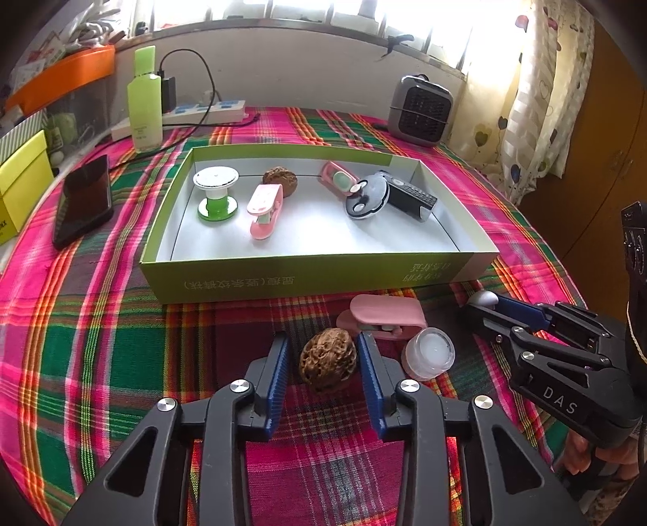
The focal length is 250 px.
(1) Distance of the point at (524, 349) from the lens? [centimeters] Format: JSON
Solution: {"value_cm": 10}
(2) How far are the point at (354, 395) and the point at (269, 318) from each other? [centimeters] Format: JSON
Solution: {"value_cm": 6}
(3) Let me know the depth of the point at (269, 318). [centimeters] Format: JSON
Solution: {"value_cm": 14}
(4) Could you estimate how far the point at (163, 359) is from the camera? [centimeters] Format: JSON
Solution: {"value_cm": 11}
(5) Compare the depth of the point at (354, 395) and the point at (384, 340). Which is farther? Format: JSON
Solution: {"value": "point at (384, 340)"}
